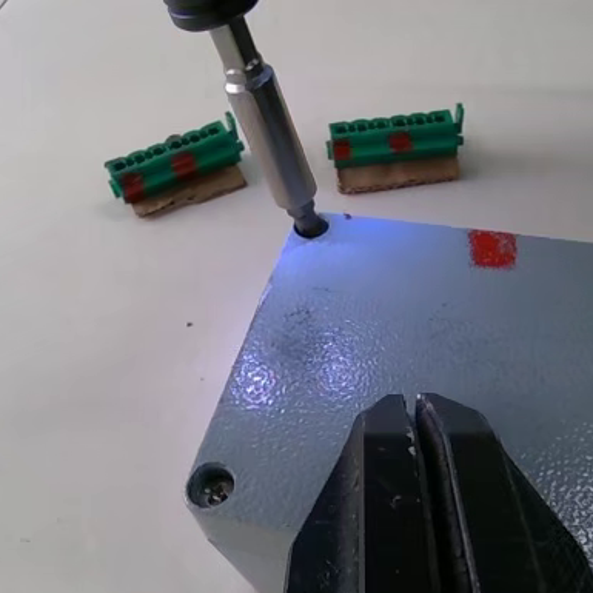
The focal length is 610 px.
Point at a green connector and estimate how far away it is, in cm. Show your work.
Pixel: (145, 173)
Endpoints: (166, 139), (183, 180)
Size in the image = √((183 − 166)² + (180 − 139)²) = 44 px
Actual size ≈ 1.5 cm
Distance = focal length × actual size / size in the image = 610 × 1.5 / 44 = 20.8 cm
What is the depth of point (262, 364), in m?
0.12
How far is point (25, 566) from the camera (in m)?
0.16
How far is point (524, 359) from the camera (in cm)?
11.5
